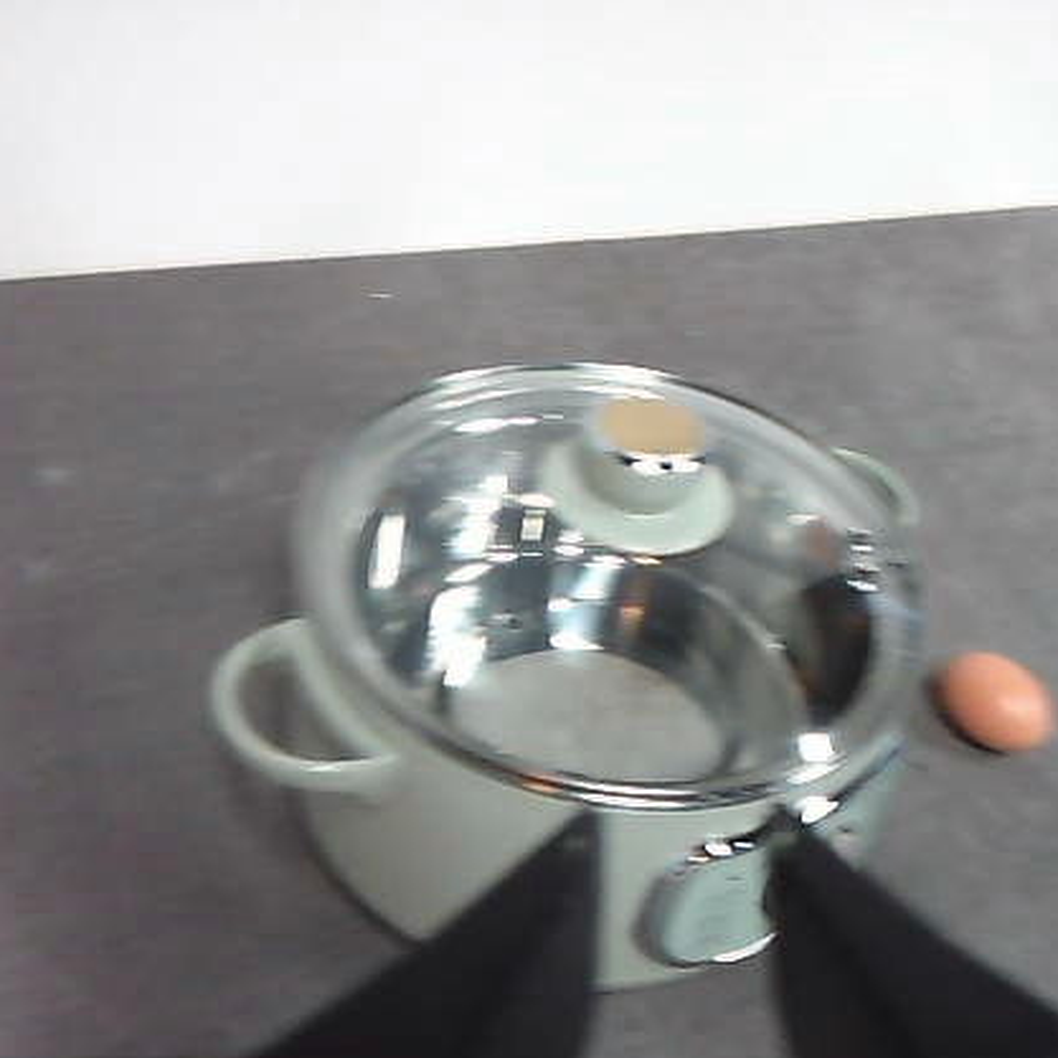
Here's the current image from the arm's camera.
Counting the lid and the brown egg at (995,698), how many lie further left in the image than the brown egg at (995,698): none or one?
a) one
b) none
a
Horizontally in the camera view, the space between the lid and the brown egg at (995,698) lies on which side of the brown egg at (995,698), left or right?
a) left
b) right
a
